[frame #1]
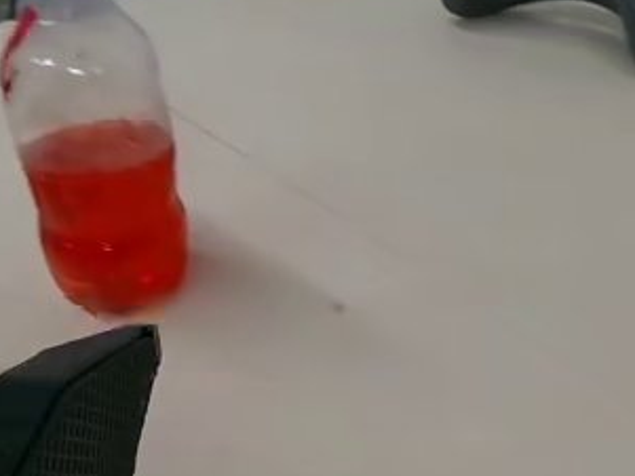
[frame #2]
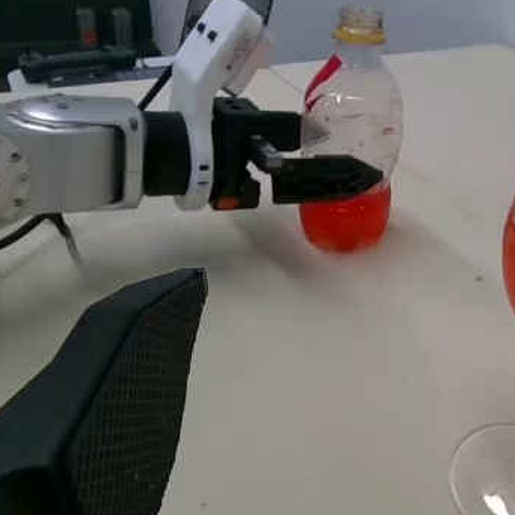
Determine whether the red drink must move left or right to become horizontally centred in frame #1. Right
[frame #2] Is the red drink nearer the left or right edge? Right
